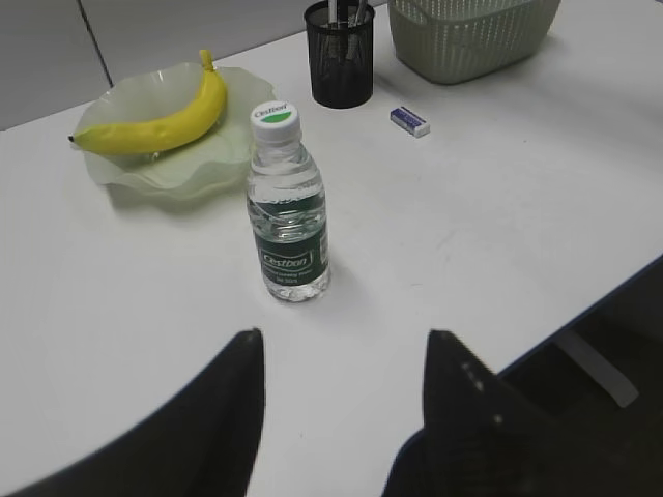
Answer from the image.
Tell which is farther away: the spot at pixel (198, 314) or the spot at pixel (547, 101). spot at pixel (547, 101)
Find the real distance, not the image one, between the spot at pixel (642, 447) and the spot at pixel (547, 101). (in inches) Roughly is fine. 29
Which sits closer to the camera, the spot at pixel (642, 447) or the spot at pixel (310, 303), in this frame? spot at pixel (310, 303)
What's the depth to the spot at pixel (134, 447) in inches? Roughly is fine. 3
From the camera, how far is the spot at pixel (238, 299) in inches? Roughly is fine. 17
